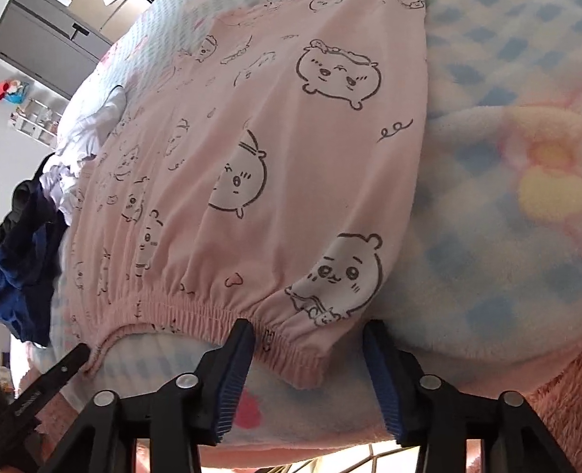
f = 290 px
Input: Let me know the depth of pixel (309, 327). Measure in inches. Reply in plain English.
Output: Relative to the camera, pixel (309, 327) sits at a depth of 4.3 in.
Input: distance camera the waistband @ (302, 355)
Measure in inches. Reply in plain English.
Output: The waistband @ (302, 355) has a depth from the camera of 4.3 in.
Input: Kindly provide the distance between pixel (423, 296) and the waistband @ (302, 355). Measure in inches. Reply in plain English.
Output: Pixel (423, 296) and the waistband @ (302, 355) sit about 2.0 in from each other.
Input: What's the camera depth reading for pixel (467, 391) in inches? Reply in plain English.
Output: In camera coordinates, pixel (467, 391) has a depth of 3.2 in.
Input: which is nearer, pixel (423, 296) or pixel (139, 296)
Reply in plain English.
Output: In the depth comparison of pixel (423, 296) and pixel (139, 296), the closer one is pixel (423, 296).
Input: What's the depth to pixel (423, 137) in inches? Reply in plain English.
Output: From the viewpoint of this photo, pixel (423, 137) is 4.1 in away.
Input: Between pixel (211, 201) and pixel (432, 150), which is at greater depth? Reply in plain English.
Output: Between pixel (211, 201) and pixel (432, 150), the more distant from the lens is pixel (211, 201).
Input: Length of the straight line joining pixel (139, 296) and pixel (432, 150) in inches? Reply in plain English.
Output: Straight-line distance, pixel (139, 296) to pixel (432, 150): 7.8 in.
